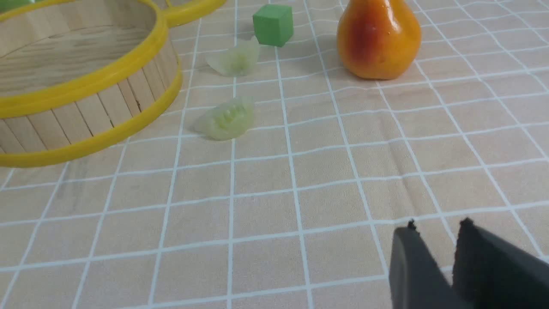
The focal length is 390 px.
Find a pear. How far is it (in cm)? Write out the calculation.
Location: (378, 38)
Edge pixels: (336, 40), (421, 40)
Apparent size = 421 − 336 = 85 px
True size ≈ 7.9 cm
Depth = focal length × true size ÷ apparent size = 390 × 7.9 ÷ 85 = 36.2 cm
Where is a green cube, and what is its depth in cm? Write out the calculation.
Location: (273, 23)
Edge pixels: (253, 25), (293, 25)
Apparent size = 293 − 253 = 40 px
True size ≈ 4.9 cm
Depth = focal length × true size ÷ apparent size = 390 × 4.9 ÷ 40 = 47.8 cm
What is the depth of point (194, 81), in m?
0.430
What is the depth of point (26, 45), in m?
0.456
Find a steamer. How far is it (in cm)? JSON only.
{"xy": [86, 107], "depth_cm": 32.8}
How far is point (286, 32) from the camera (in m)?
0.470
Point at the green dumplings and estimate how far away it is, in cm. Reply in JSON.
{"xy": [225, 120], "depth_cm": 34.5}
